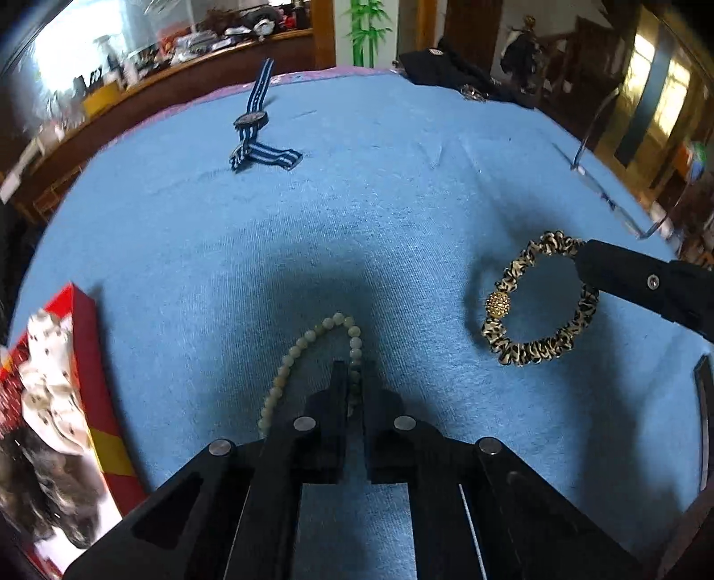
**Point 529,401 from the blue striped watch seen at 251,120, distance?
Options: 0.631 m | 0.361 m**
0.361 m

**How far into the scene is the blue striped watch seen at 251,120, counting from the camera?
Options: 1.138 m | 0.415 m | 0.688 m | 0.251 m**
0.251 m

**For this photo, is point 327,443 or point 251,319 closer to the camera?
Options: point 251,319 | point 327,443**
point 327,443

